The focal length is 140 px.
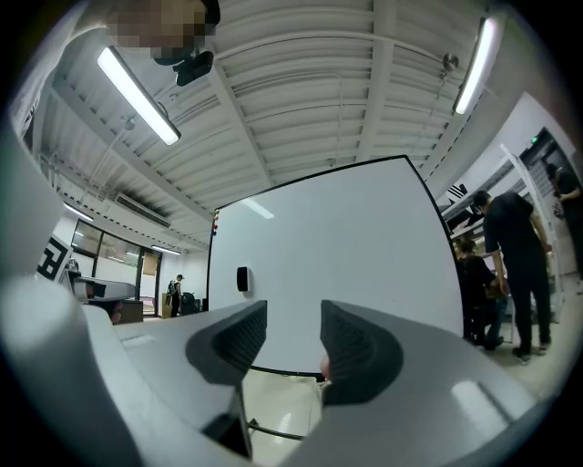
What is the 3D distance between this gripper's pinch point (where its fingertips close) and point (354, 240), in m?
0.480

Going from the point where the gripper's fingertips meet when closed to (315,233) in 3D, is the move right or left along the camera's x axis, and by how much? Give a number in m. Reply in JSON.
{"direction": "right", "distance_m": 0.105}

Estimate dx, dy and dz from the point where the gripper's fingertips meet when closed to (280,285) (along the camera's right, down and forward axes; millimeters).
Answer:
(-45, 168, 444)

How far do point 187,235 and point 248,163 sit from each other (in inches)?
145.87

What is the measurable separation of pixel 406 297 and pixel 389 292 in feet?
0.231

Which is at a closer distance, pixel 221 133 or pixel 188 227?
pixel 221 133

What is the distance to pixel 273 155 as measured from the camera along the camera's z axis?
6.217 ft

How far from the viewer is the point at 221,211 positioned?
843 mm

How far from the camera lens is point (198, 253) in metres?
4.432

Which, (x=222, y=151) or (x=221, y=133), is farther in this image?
(x=222, y=151)

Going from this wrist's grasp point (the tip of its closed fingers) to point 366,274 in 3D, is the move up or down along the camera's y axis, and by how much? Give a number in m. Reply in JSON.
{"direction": "down", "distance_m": 0.101}

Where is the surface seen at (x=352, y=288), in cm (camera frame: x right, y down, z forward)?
(21.7, 20.6, 45.7)

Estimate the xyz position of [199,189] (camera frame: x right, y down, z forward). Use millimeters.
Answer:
(-1790, -820, 2278)

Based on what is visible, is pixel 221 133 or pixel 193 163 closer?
pixel 221 133

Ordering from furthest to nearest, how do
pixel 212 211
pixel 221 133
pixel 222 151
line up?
pixel 212 211 > pixel 222 151 > pixel 221 133

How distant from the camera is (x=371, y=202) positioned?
21.30 inches

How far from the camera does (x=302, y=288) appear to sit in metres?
0.515

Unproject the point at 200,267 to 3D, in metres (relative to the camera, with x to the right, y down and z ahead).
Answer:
(-3.183, 1.239, 4.186)

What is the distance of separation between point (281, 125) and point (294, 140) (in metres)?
0.293

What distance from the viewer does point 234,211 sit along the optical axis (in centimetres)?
79.8

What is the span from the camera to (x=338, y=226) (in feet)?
1.822

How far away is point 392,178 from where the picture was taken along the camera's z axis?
1.781ft

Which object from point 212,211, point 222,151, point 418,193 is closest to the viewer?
point 418,193

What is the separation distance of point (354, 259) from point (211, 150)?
2180 millimetres

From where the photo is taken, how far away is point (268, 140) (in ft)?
5.390

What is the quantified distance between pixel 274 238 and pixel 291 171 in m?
1.936

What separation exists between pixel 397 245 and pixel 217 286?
866mm
